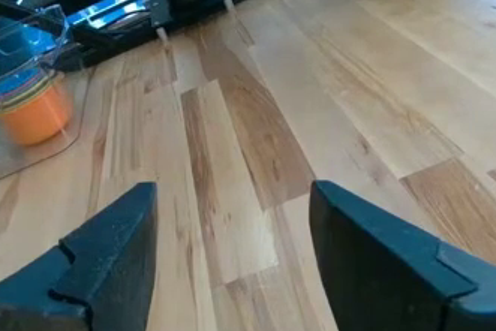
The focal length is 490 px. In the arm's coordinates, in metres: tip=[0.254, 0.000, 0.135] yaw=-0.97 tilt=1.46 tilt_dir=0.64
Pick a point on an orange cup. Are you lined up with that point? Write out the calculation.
Orange cup: pixel (39, 119)
Going straight down, the gripper lands: below the picture
Error right in the picture ~ -0.225 m
Error up in the picture ~ 0.370 m
Picture right, in the arm's axes = (cos(yaw), sin(yaw)) = (cos(-0.97), sin(-0.97)) = (0.565, -0.825)
Picture up, in the arm's axes = (-sin(yaw), cos(yaw)) = (0.825, 0.565)
Move = error right * picture right + error up * picture up = -0.225 * (0.565, -0.825) + 0.370 * (0.825, 0.565) = (0.178, 0.395) m
Target = tip + move = (0.254, 0.000) + (0.178, 0.395) = (0.432, 0.395) m
Length of the move = sqrt(0.178**2 + 0.395**2) = 0.433 m
Lined up (within 0.02 m)? 0.433 >= 0.02, so no
